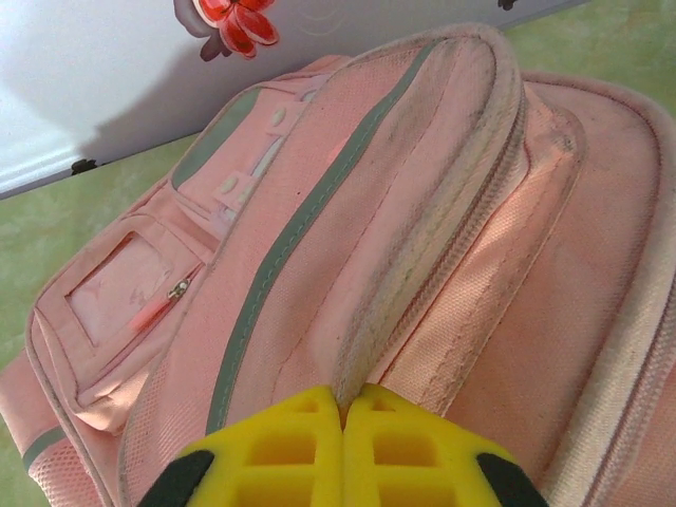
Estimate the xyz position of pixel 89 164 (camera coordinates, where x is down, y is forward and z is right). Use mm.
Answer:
(-91, 421, -255)

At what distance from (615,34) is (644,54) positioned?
37mm

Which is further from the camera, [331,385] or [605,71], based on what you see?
[605,71]

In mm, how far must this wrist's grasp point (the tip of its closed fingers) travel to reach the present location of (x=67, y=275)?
321

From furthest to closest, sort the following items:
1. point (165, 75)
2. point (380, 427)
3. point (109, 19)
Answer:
point (165, 75)
point (109, 19)
point (380, 427)

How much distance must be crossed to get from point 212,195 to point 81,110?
16.0cm

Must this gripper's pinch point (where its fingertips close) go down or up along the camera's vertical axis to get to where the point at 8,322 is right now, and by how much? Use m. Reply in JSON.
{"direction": "down", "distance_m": 0.031}

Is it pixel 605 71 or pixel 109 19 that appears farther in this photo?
pixel 605 71

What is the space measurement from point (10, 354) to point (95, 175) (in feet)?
0.585

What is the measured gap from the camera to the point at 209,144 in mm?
366

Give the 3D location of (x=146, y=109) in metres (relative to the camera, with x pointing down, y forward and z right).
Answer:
(-0.137, 0.393, -0.183)

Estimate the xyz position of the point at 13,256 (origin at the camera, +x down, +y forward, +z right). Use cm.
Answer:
(0.3, 38.4, -30.3)

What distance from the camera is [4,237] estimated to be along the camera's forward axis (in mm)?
392

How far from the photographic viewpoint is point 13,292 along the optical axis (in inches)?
14.54

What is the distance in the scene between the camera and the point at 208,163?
0.353 meters

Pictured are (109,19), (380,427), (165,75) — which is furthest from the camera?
(165,75)

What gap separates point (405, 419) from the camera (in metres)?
0.074

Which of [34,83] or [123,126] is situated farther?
[123,126]

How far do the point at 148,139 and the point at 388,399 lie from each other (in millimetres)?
423

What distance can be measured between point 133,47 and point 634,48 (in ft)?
1.574

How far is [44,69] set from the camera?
328mm

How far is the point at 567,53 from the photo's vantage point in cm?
42.4

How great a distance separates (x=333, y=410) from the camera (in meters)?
0.078

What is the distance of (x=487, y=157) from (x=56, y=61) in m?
0.369

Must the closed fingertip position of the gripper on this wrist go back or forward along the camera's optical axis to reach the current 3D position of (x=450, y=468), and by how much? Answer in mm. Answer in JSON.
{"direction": "back", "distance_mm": 35}

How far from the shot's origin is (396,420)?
0.073 metres

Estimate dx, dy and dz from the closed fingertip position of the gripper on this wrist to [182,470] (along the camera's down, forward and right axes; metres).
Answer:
(0.001, -0.036, -0.023)
